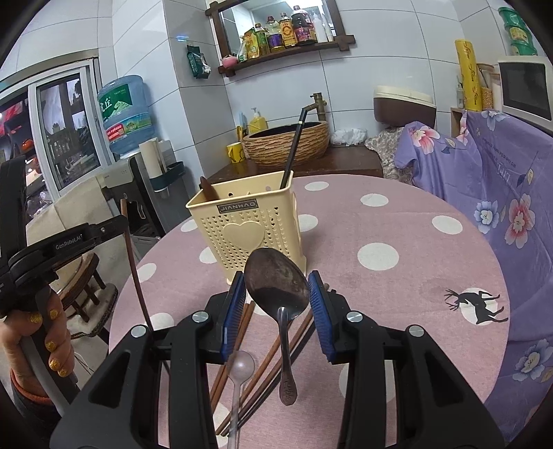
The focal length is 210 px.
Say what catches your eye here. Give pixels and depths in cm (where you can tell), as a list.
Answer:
- clear spoon (241, 363)
- dark metal spoon (277, 287): 11.1 cm
- black chopstick (294, 149): 28.1 cm
- brown handle (208, 188): 30.7 cm
- counter (397, 214): 40.1 cm
- cream holder (245, 225): 26.7 cm

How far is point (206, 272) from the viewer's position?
382mm

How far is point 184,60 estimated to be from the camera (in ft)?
2.42

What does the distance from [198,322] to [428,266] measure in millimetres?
331

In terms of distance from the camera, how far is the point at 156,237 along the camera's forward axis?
0.93 m

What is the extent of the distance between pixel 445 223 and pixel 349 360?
41.8 cm

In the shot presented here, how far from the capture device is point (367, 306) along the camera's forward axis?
246mm

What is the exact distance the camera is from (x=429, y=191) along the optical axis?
54.1 cm

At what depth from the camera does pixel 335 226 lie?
0.42 meters

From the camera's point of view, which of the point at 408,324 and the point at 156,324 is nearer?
the point at 408,324

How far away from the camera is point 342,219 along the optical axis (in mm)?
434

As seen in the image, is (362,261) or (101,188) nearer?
(362,261)

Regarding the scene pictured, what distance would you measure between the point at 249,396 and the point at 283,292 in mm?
170

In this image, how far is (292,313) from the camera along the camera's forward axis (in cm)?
10.8

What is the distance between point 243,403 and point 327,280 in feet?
0.69

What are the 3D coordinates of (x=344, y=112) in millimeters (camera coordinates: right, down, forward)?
(351, -582, 970)

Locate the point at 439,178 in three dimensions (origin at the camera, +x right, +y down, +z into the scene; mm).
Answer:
(515, -141, 519)

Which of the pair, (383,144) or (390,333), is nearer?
(390,333)
